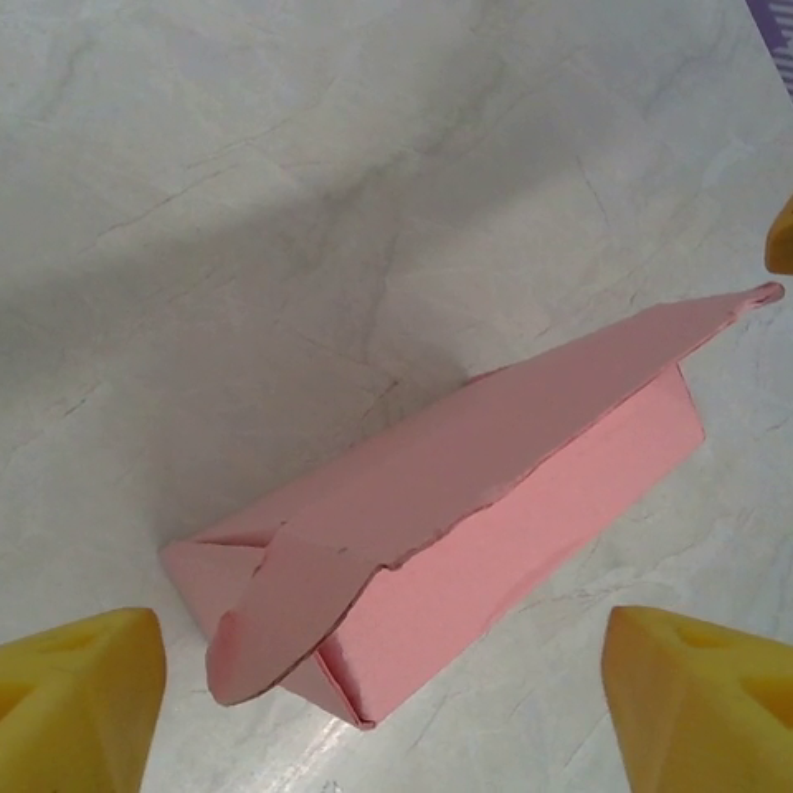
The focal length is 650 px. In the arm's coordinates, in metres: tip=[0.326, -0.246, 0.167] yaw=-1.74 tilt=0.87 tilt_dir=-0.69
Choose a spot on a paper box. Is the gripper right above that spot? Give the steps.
Paper box: at (337, 593)
Spot straight below the gripper: (155, 607)
Error right in the picture ≈ 0.000 m
Error up in the picture ≈ 0.007 m
Picture right, in the arm's axes = (cos(yaw), sin(yaw)) = (cos(-1.74), sin(-1.74)) = (-0.168, -0.986)
Picture up, in the arm's axes = (-sin(yaw), cos(yaw)) = (0.986, -0.168)
Move = error right × picture right + error up × picture up = 0.000 × (-0.168, -0.986) + 0.007 × (0.986, -0.168) = (0.007, -0.001) m
Goal = tip + move = (0.326, -0.246) + (0.007, -0.001) = (0.333, -0.247) m
Length of the move = √(0.007² + (-0.001)²) = 0.007 m
Lined up (within 0.02 m)? 0.007 < 0.02, so yes
